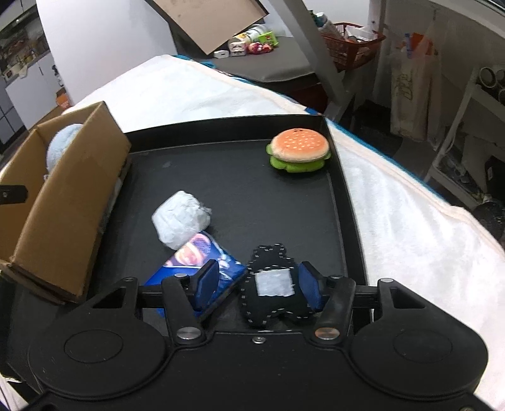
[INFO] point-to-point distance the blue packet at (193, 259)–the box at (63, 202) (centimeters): 12.5
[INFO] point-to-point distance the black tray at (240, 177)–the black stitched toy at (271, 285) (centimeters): 12.2
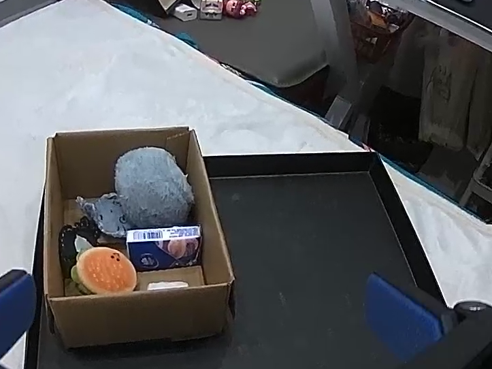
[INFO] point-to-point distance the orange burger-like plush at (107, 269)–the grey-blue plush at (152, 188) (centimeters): 9.0
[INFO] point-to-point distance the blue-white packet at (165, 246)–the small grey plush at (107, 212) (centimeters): 8.4
